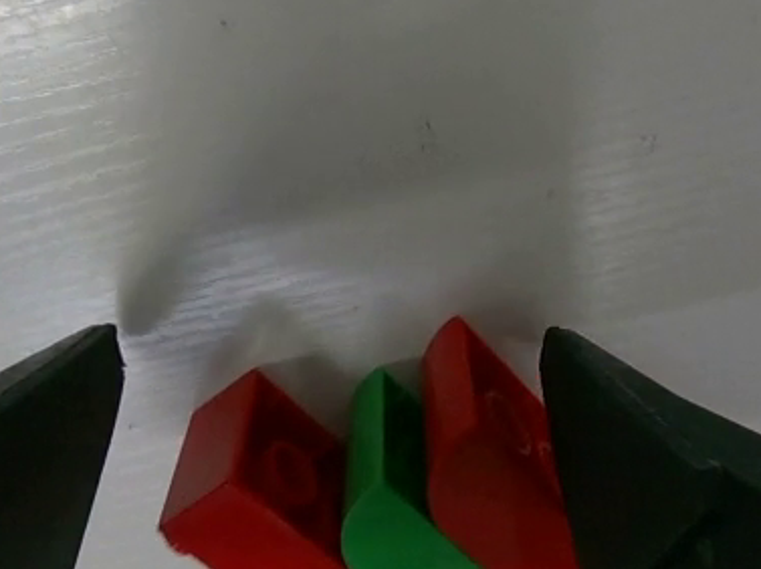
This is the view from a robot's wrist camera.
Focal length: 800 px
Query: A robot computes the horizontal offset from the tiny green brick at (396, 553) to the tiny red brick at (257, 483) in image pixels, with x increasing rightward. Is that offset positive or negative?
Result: Negative
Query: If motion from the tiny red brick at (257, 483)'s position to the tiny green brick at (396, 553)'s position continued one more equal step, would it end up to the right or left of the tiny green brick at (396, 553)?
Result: Right
